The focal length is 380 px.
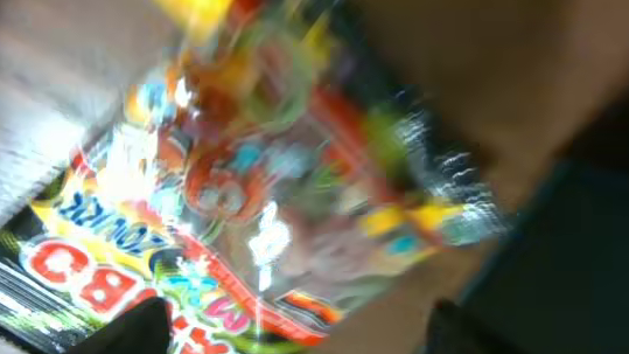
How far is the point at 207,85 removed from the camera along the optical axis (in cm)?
10.0

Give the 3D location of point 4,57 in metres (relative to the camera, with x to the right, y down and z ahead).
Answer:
(-0.085, -0.033, 0.099)

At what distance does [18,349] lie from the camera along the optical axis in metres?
0.131

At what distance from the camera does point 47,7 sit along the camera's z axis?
0.097 m

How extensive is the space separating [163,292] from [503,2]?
0.480 feet

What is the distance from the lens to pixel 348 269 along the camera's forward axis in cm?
12.8

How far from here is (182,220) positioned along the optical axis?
0.114 meters

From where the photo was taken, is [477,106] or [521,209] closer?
[477,106]

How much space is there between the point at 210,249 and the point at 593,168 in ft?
0.457

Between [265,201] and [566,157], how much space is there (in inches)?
4.74

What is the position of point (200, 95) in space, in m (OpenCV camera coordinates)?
(-0.031, -0.022, 0.101)

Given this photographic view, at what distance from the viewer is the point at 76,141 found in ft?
0.359

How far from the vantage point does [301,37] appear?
104 mm

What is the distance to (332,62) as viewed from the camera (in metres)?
0.108

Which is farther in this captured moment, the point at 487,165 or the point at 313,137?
the point at 487,165

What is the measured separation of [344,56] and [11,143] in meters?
0.100

